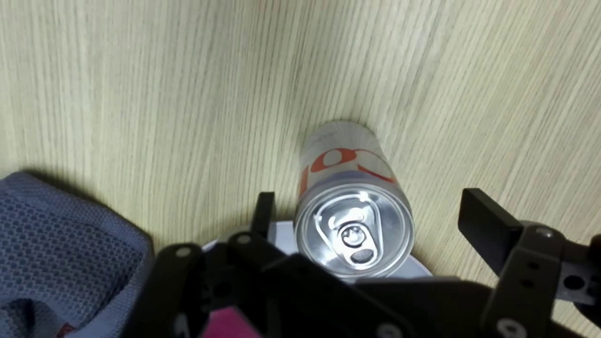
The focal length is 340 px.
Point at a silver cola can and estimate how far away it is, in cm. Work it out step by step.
Position in the image: (353, 221)
Edges: (296, 207), (403, 192)
Span in pixels = √((403 − 296)² + (207 − 192)²) = 108 px
Physical span ≈ 4.9 cm
Depth = focal length × physical span / span in pixels = 340 × 4.9 / 108 = 15.4 cm
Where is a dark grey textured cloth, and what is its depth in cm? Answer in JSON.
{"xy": [76, 254], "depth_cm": 27.4}
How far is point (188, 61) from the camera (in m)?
0.24
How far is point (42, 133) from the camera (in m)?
0.26
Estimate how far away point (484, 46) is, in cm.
22.6
